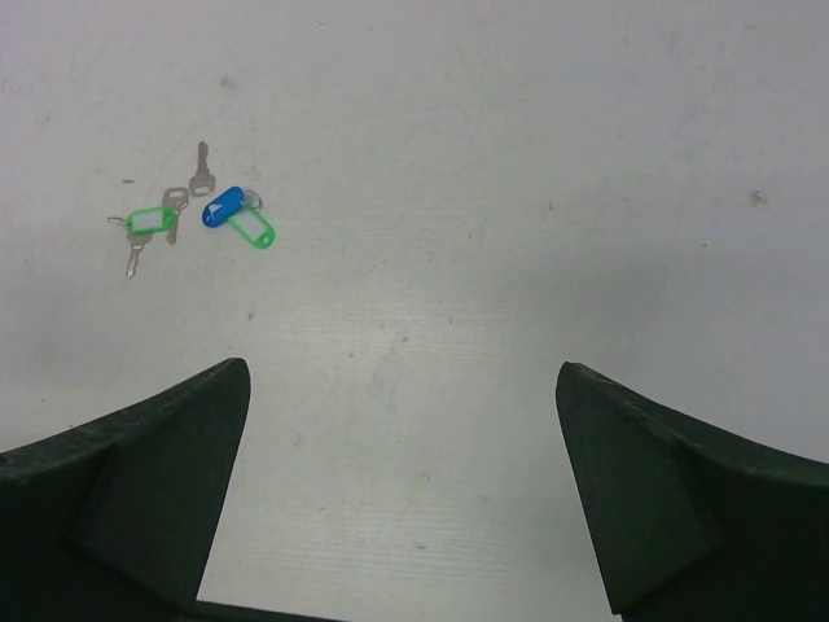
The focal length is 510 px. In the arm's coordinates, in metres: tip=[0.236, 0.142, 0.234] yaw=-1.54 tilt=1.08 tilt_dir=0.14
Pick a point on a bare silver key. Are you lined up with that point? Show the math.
Bare silver key: pixel (136, 240)
Going straight down, the gripper lands at: (469, 397)
Error right in the picture ≈ -0.293 m
Error up in the picture ≈ 0.138 m
Picture right, in the arm's axes = (cos(yaw), sin(yaw)) = (cos(-1.54), sin(-1.54)) = (0.031, -1.000)
Picture up, in the arm's axes = (-sin(yaw), cos(yaw)) = (1.000, 0.031)
Move = error right · picture right + error up · picture up = -0.293 · (0.031, -1.000) + 0.138 · (1.000, 0.031) = (0.129, 0.297) m
Goal = tip + move = (0.236, 0.142) + (0.129, 0.297) = (0.365, 0.439) m
Distance to move = √(0.129² + 0.297²) = 0.324 m
Lined up (within 0.02 m)? 0.324 ≥ 0.02, so no
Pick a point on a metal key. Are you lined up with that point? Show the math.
Metal key: pixel (202, 182)
Going straight down, the gripper lands at: (469, 397)
Error right in the picture ≈ -0.231 m
Error up in the picture ≈ 0.188 m
Picture right, in the arm's axes = (cos(yaw), sin(yaw)) = (cos(-1.54), sin(-1.54)) = (0.031, -1.000)
Picture up, in the arm's axes = (-sin(yaw), cos(yaw)) = (1.000, 0.031)
Move = error right · picture right + error up · picture up = -0.231 · (0.031, -1.000) + 0.188 · (1.000, 0.031) = (0.181, 0.237) m
Goal = tip + move = (0.236, 0.142) + (0.181, 0.237) = (0.417, 0.379) m
Distance to move = √(0.181² + 0.237²) = 0.298 m
Lined up (within 0.02 m)? 0.298 ≥ 0.02, so no
